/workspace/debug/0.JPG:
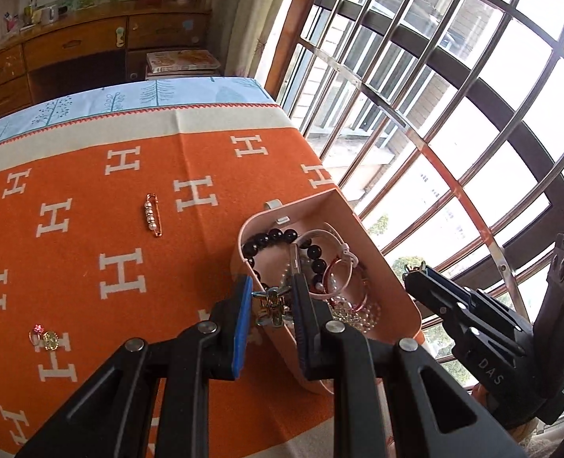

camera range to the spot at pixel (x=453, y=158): 38.7 cm.
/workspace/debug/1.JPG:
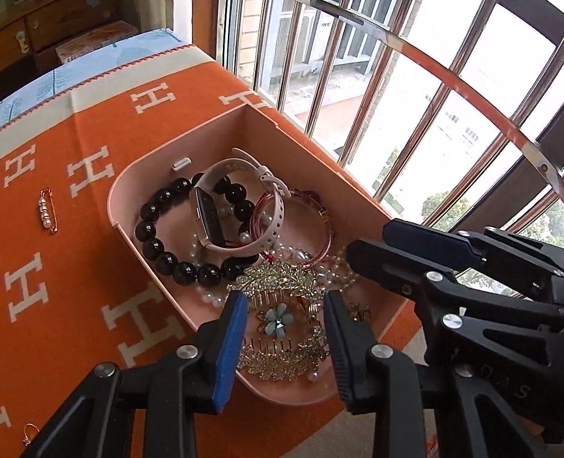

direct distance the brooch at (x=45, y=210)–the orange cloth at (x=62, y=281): 7.0 cm.
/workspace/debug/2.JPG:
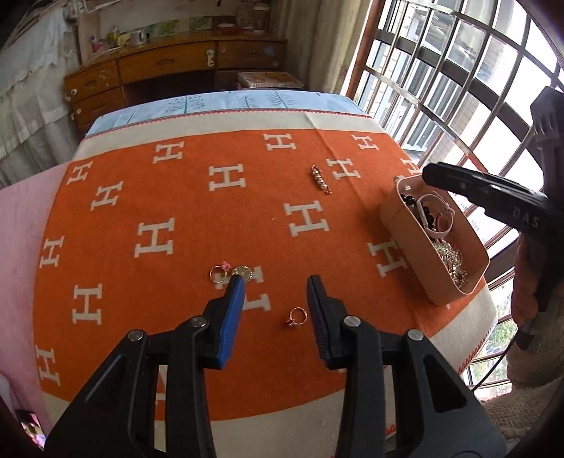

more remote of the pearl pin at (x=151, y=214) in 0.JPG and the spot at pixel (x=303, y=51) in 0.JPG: The spot at pixel (x=303, y=51) in 0.JPG.
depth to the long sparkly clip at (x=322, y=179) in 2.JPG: 28.4 cm.
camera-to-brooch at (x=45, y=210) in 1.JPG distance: 17.9 cm.
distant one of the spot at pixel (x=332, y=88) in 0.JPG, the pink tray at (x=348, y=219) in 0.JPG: The spot at pixel (x=332, y=88) in 0.JPG.
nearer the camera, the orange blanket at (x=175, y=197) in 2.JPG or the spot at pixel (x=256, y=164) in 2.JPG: The orange blanket at (x=175, y=197) in 2.JPG.
